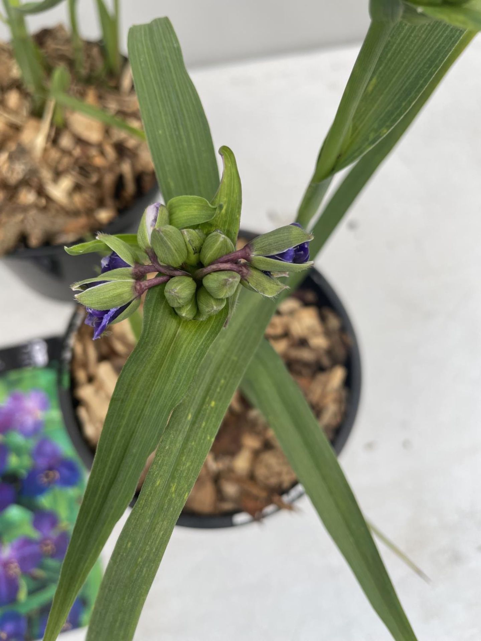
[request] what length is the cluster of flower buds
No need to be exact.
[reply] approx. 0.06 meters
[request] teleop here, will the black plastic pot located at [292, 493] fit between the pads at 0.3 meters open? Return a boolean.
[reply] true
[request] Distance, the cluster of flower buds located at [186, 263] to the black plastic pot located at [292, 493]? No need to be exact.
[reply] approx. 0.15 meters
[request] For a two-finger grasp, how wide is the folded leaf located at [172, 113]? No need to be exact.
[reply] approx. 0.02 meters
